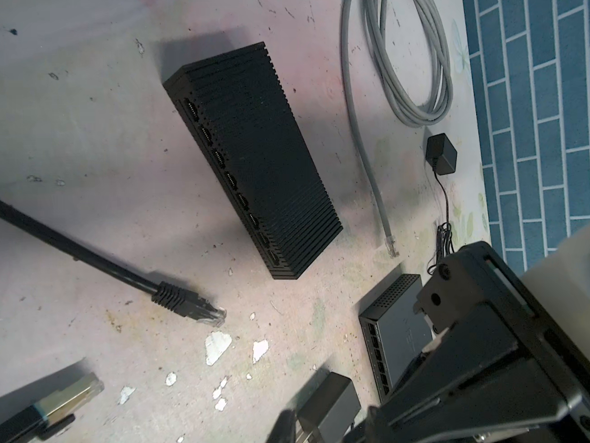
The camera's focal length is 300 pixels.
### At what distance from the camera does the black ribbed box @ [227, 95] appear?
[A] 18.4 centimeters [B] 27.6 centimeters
A

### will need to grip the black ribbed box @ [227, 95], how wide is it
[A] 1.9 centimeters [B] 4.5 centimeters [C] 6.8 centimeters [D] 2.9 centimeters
C

